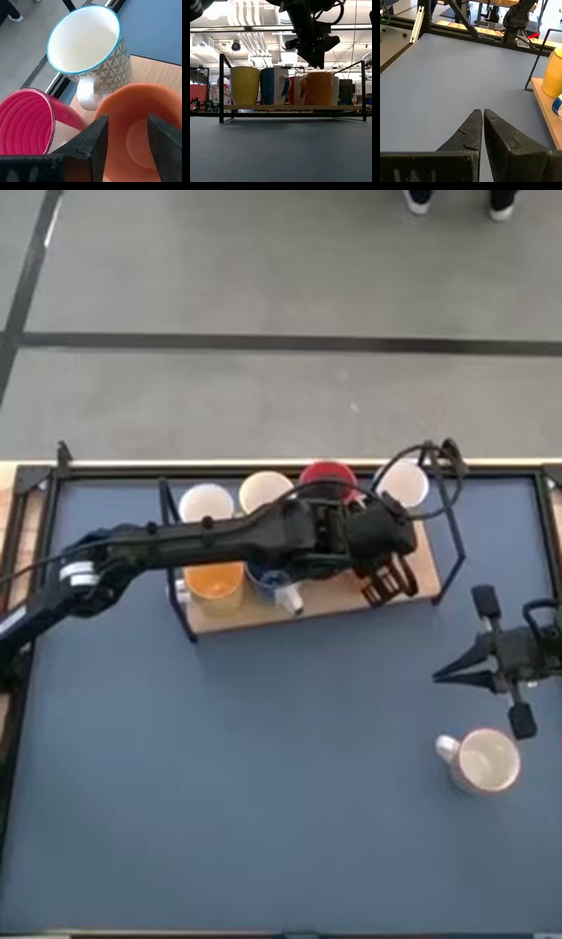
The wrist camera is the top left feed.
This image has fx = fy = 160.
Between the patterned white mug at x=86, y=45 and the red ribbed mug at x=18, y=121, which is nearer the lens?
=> The patterned white mug
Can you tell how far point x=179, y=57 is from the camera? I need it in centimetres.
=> Approx. 26.1 cm
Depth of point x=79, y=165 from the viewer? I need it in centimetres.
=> Approx. 4.6 cm
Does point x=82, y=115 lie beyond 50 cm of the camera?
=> No
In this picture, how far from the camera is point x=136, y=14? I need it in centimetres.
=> Approx. 32.9 cm
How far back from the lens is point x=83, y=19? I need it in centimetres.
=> Approx. 17.6 cm
